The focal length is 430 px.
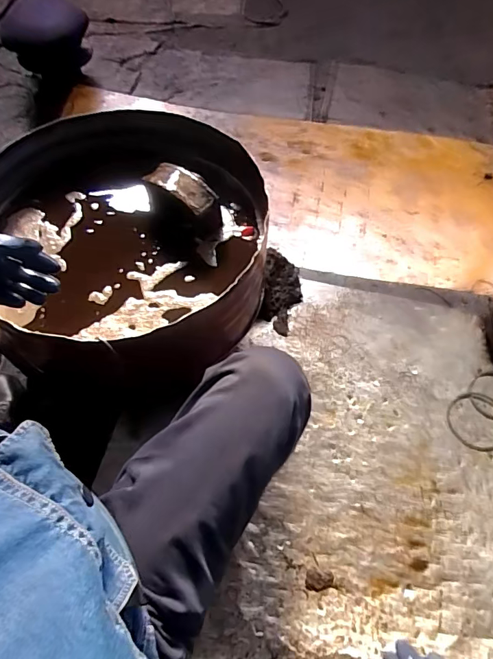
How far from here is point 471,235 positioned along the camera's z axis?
1.347 meters

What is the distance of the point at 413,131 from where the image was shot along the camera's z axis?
1.668 meters

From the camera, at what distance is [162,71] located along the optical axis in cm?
201.4

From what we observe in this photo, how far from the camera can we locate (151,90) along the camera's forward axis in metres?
1.897

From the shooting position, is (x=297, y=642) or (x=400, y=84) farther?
(x=400, y=84)

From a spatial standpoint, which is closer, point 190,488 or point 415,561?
point 190,488

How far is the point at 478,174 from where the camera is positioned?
4.985 ft

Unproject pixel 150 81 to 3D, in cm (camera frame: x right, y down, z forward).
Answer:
(-42.5, -108.5, 194.6)

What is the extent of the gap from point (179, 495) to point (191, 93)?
185.6cm

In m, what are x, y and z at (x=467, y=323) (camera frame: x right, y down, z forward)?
(0.564, -0.012, 1.126)

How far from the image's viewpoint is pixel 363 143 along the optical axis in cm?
158.0

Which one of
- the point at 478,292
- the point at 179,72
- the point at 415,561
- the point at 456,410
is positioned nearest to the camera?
the point at 415,561

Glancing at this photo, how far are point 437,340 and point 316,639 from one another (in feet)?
2.404

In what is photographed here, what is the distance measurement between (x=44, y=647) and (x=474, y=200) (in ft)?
5.304

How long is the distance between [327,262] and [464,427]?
0.563 meters

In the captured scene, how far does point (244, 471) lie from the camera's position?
462mm

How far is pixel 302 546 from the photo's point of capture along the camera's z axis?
869mm

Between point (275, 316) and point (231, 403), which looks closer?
point (231, 403)

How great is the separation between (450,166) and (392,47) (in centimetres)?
78.0

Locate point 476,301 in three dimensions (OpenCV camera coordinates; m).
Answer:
(0.609, -0.072, 1.168)

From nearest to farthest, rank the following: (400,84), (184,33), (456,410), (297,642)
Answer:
1. (297,642)
2. (456,410)
3. (400,84)
4. (184,33)

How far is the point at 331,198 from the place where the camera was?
4.740ft

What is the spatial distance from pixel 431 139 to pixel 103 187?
1.204m
